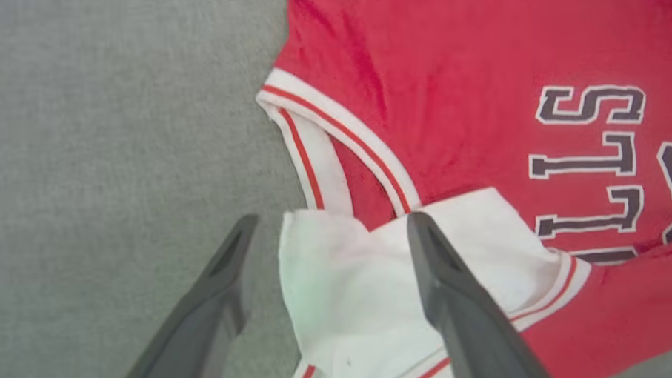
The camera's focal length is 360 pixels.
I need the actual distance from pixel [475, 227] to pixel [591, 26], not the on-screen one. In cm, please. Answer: Close to 14.7 cm.
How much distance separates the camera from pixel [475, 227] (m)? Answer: 0.172 m from the camera.
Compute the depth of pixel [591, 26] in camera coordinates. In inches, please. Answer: I'd say 8.0 in.
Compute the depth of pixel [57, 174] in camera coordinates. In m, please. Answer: 0.177 m, roughly.
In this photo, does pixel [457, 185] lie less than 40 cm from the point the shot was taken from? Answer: Yep.
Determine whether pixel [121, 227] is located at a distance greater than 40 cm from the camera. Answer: Nope.
